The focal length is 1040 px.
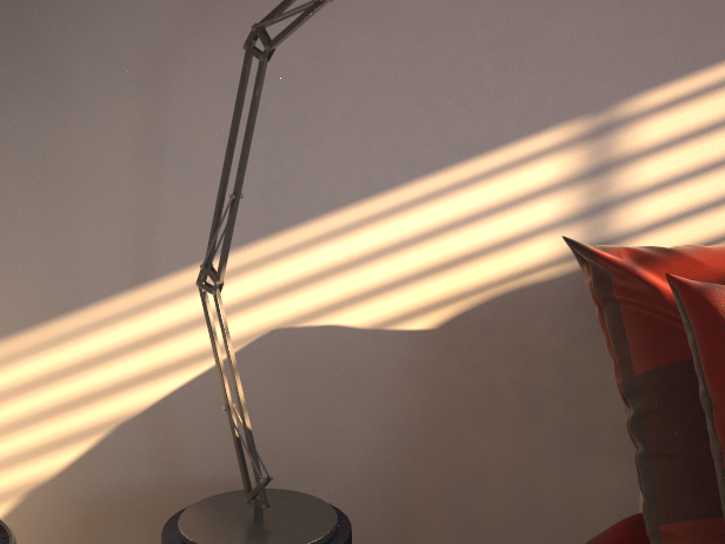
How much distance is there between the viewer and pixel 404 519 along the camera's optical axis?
2070 millimetres

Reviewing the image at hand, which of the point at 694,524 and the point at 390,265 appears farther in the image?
the point at 390,265

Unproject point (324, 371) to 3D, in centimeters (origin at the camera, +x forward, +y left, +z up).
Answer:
(202, 7, -19)

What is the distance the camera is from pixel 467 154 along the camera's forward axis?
194 cm

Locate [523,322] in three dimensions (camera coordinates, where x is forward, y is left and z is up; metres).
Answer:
(1.99, -0.30, -0.10)

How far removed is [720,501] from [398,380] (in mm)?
681

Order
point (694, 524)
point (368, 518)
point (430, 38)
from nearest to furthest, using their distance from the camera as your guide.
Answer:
point (694, 524)
point (430, 38)
point (368, 518)

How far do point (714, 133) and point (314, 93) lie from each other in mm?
720

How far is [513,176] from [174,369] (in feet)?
2.46

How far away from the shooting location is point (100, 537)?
2113 millimetres

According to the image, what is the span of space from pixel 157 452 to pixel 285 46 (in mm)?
833

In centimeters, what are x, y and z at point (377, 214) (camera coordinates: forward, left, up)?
(197, -3, 11)

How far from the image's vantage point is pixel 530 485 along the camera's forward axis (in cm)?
204

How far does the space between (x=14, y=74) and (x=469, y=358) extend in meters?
1.01

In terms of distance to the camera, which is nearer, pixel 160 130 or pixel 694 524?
pixel 694 524

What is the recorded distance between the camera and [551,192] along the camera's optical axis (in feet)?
6.37

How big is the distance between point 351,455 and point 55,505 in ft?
2.05

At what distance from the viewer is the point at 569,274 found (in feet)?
6.45

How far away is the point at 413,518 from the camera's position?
2068 mm

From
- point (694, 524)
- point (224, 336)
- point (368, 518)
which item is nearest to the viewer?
point (694, 524)

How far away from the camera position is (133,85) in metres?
1.95

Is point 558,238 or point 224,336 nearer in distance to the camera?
point 224,336

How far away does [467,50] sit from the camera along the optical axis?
191 cm
